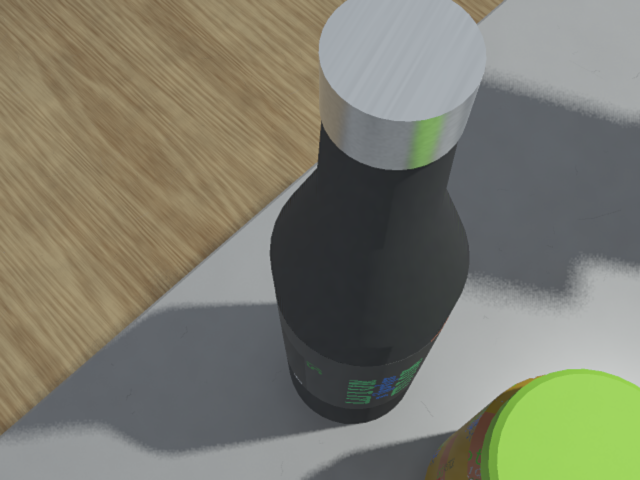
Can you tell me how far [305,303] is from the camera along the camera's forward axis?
0.197 m

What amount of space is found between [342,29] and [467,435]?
6.01 inches

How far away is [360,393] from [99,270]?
82.0 centimetres

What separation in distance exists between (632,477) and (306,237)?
113 millimetres

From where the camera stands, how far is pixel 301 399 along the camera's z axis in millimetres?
331

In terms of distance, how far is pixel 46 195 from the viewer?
105.9 centimetres

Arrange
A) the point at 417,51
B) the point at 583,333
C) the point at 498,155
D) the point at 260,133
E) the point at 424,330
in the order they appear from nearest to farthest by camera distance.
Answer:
the point at 417,51
the point at 424,330
the point at 583,333
the point at 498,155
the point at 260,133

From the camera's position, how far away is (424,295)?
189mm

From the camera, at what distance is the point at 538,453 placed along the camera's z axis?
0.653 ft

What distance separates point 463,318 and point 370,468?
0.085 meters

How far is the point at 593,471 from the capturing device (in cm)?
19.7

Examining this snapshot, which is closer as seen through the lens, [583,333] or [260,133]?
[583,333]

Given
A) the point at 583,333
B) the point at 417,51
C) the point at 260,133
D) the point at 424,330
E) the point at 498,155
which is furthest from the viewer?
the point at 260,133

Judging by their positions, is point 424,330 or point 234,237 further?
point 234,237

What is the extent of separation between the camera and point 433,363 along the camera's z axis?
338 mm

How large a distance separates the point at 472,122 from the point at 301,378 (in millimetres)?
187

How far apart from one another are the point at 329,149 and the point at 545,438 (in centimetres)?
11.2

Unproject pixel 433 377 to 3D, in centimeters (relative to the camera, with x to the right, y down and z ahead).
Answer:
(5.4, 6.5, 33.5)

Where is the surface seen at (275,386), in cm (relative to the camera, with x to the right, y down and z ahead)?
(-2.1, 6.9, 33.4)

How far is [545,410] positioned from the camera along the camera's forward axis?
204mm

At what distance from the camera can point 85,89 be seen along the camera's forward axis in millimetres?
1134

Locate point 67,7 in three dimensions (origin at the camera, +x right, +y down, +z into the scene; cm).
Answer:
(-43.0, -39.6, 120.1)
